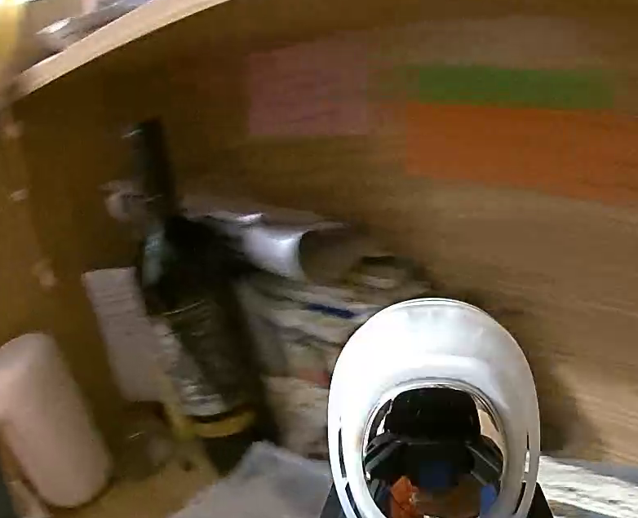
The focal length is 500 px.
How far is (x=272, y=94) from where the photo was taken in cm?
47.4

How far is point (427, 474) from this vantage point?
87 mm

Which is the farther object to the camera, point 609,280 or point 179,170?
point 179,170

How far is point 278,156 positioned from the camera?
19.58 inches

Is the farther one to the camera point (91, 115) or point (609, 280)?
point (91, 115)

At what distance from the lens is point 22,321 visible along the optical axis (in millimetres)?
416

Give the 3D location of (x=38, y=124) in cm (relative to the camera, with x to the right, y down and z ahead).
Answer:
(-26.3, -13.7, 40.6)

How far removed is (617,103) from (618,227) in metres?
0.088

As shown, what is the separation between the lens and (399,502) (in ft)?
0.298

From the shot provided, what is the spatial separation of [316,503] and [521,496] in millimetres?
255

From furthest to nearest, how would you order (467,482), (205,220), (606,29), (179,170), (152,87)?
(179,170) > (152,87) > (205,220) > (606,29) > (467,482)

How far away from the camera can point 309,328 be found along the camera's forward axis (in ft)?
1.195

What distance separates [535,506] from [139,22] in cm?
24.5

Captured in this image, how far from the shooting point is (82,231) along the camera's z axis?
17.97 inches

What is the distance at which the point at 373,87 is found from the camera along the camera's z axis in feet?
1.308

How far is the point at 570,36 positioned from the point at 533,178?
0.355ft

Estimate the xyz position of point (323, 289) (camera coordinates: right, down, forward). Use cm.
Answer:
(0.4, 2.4, 39.1)

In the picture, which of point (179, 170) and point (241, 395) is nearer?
point (241, 395)

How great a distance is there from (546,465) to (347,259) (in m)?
0.231

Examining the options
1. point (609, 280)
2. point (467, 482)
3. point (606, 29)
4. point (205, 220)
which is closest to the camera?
point (467, 482)

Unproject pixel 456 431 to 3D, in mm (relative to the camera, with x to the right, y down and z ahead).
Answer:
(25, 31, 86)

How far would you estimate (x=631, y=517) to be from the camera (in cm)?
25.7

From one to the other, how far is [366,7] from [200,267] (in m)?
0.204
